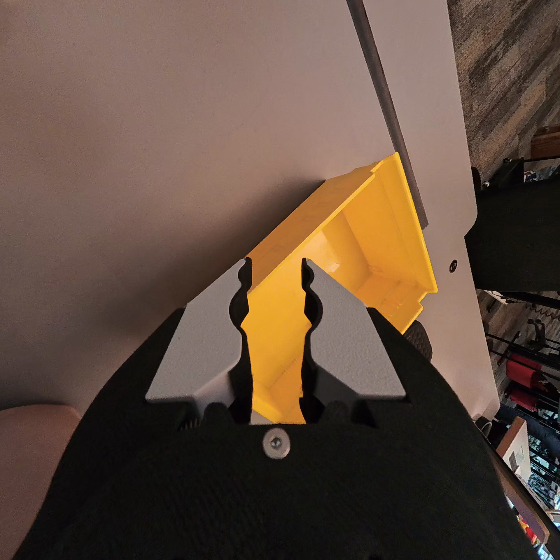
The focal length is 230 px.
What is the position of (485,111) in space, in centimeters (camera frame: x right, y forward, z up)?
(141.5, 161.6, 115.7)

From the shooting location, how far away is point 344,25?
274 millimetres

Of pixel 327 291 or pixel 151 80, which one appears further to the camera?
pixel 151 80

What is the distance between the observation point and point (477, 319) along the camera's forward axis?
779 mm

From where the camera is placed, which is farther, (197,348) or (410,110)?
(410,110)

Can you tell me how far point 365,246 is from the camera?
0.370 metres

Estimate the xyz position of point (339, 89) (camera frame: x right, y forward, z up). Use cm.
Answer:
(7.4, 29.3, 23.7)

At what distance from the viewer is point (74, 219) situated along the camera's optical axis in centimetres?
20.5

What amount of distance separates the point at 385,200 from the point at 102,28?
0.297 meters

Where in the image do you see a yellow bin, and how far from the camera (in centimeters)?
(379,242), 34.0 centimeters

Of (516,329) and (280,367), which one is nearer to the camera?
(280,367)

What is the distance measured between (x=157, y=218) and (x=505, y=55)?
254.7 cm

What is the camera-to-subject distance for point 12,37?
16.4cm

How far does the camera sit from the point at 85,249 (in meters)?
0.214

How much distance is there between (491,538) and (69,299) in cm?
29.3

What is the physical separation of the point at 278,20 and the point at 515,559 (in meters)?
0.374

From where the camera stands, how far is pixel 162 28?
200 millimetres

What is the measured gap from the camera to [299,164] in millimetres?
294
